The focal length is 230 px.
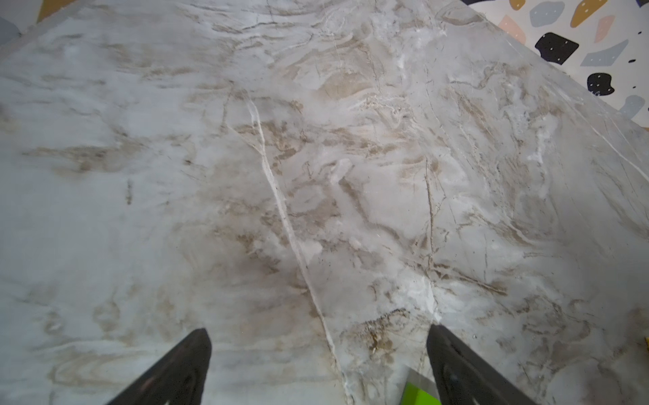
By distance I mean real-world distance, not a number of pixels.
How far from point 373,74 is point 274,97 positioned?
0.384 ft

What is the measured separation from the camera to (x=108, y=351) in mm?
134

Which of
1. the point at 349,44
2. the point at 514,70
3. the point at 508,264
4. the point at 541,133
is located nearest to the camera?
the point at 508,264

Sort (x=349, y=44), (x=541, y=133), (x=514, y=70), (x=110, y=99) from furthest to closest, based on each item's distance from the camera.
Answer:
(x=514, y=70) → (x=541, y=133) → (x=349, y=44) → (x=110, y=99)

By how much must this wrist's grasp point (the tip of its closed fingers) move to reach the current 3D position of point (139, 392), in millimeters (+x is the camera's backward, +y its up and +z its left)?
(30, 4, 50)

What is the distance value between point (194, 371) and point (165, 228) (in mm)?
107

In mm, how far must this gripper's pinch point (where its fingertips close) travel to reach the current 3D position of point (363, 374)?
95

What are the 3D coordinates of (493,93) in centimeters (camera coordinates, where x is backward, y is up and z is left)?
(-29.8, 14.6, -22.5)

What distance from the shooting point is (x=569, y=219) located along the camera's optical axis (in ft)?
0.86

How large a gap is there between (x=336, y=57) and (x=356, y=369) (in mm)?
274

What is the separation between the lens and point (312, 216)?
18.8cm

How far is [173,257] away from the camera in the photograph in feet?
0.51

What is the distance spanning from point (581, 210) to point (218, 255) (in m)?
0.40

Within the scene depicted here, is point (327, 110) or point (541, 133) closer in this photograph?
point (327, 110)

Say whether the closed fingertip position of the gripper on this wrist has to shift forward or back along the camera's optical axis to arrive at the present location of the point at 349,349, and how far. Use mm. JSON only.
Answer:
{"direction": "forward", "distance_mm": 72}

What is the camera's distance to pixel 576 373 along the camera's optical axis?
20.7 cm

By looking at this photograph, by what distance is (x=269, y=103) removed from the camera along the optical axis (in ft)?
0.68

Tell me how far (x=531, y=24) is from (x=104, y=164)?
1.908ft

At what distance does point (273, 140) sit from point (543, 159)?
329mm

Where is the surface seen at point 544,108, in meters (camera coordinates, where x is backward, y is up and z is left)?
(-0.317, 0.135, -0.309)

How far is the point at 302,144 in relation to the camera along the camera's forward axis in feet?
0.67

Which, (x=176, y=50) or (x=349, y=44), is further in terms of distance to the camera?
(x=349, y=44)

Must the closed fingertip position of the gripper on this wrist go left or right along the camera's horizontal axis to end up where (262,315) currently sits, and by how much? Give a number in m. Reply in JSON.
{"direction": "left", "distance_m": 0.040}

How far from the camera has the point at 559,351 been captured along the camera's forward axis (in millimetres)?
209

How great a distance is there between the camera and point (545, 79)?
339 millimetres

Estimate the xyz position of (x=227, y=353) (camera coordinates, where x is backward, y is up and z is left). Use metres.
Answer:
(-0.147, -0.085, 0.060)

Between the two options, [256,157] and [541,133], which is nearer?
[256,157]
